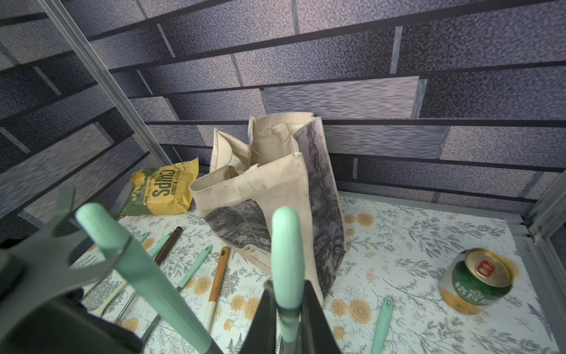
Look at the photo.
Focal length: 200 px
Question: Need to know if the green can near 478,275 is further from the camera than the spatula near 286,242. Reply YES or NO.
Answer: YES.

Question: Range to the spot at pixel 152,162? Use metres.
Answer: 0.855 metres.

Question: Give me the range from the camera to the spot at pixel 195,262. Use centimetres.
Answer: 52.5 centimetres.

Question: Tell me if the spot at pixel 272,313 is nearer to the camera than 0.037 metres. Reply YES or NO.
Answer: NO.

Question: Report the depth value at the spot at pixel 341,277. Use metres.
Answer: 0.432 metres.

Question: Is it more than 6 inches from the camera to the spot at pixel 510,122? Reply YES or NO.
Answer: YES.

